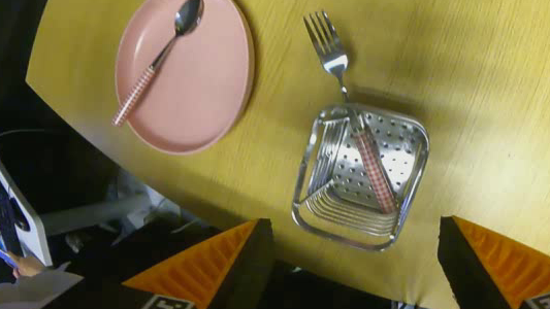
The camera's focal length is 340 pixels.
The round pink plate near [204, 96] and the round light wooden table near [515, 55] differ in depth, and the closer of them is the round light wooden table.
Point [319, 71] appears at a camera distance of 30.0 cm.
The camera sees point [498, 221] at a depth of 25.5 cm.
